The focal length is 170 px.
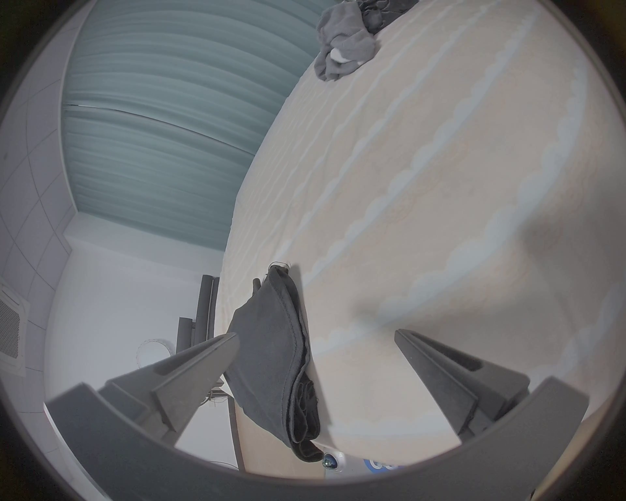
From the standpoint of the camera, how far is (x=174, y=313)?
176.2 cm

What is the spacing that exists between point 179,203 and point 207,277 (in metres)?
1.078

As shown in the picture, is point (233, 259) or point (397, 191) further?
point (233, 259)

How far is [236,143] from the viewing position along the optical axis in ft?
4.323

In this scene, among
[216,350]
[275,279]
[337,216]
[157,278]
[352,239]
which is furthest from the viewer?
[157,278]

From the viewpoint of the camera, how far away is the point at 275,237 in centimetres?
30.8

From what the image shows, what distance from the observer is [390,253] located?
0.117 meters

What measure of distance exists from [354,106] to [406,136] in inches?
5.26

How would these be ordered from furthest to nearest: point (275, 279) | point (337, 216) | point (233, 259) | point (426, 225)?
point (233, 259) → point (275, 279) → point (337, 216) → point (426, 225)

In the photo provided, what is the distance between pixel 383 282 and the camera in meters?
0.115

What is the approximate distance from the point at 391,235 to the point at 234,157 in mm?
1776

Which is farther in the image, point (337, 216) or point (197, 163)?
point (197, 163)

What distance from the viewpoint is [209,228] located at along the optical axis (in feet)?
6.811

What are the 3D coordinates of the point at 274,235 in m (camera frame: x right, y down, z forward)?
(-0.074, -0.029, 0.319)

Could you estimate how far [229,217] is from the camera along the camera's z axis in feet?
6.598

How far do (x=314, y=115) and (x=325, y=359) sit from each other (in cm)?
44.3

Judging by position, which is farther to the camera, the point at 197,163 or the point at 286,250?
the point at 197,163

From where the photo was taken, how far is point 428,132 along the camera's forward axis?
0.102m

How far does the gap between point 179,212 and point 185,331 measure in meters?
1.484

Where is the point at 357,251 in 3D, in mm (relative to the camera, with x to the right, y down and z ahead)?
(39, 1, 143)

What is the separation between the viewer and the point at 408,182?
0.114 m

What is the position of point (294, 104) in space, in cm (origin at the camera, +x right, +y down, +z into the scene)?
(-7.3, -59.6, 55.4)
